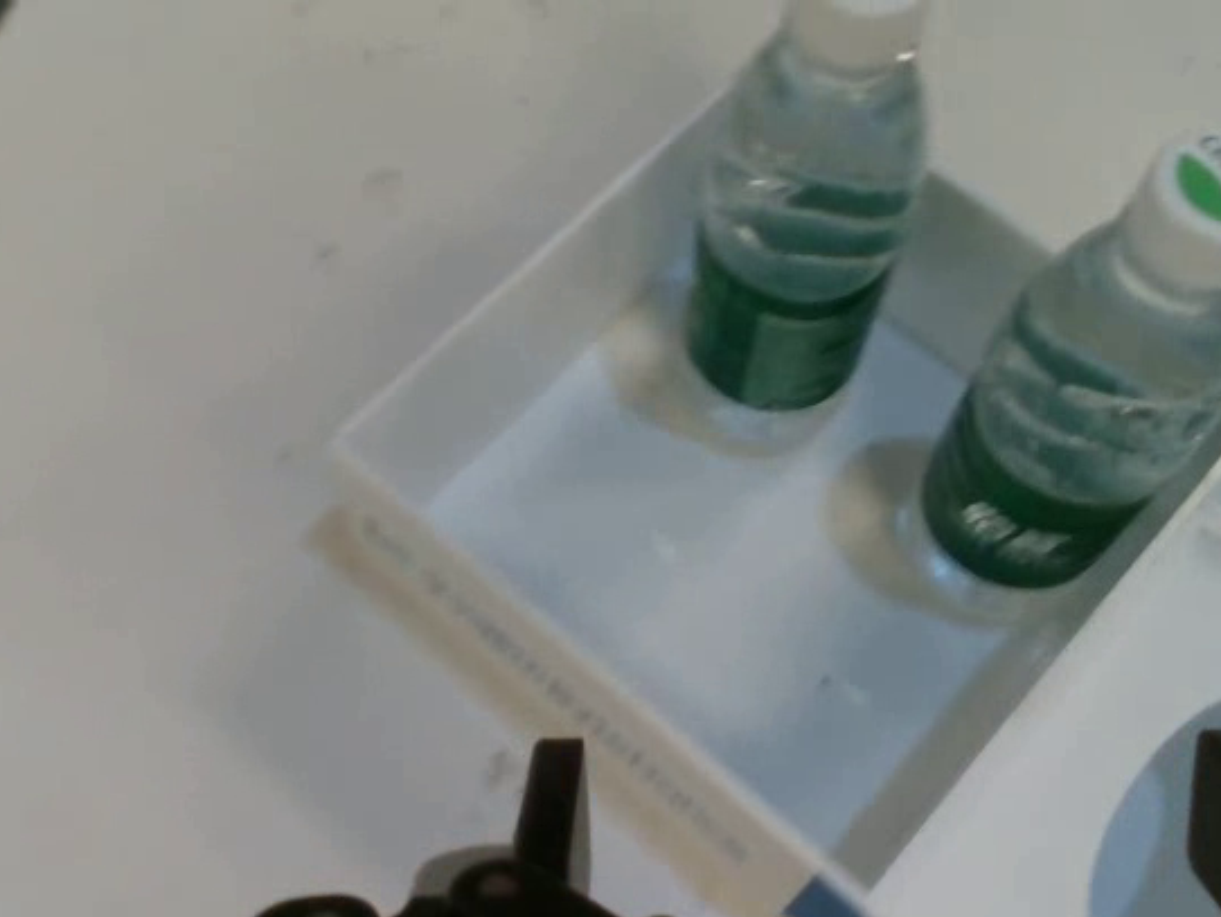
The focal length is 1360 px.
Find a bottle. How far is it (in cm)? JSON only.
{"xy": [1107, 377], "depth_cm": 33.5}
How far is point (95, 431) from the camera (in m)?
0.48
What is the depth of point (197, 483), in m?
0.47
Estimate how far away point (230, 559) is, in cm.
45.7
